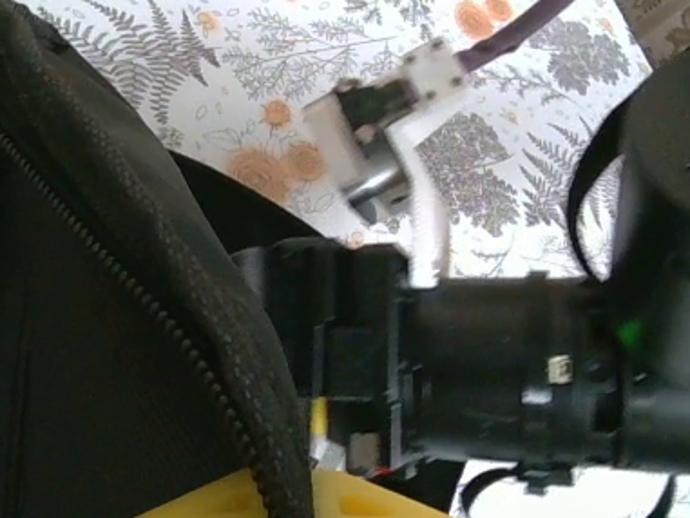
> Could you estimate how far point (194, 310) is from the camera?
A: 3.0 cm
B: 4.8 cm
C: 1.9 cm
D: 7.5 cm
D
> Depth reading at point (596, 359)?
A: 19.6 cm
B: 13.6 cm
A
> How far apart, point to point, are point (355, 430) and point (113, 35)?
A: 34.6 cm
B: 65.9 cm
A
> Find the distance between point (596, 359) and point (194, 310).
A: 24.5 cm
B: 40.7 cm
C: 14.8 cm
C
> dist point (622, 489) to point (518, 511)?
A: 26.3 cm
B: 16.0 cm
C: 9.8 cm
C
> What's the camera's distance to point (221, 154)?
A: 94.3 cm
B: 10.2 cm
C: 44.9 cm
D: 21.3 cm
C
> Compared with point (113, 35), is point (355, 430) closer to the camera?
A: No
B: Yes
B
> Say the depth of point (518, 511).
A: 46.8 cm
B: 105.9 cm
C: 70.4 cm
A
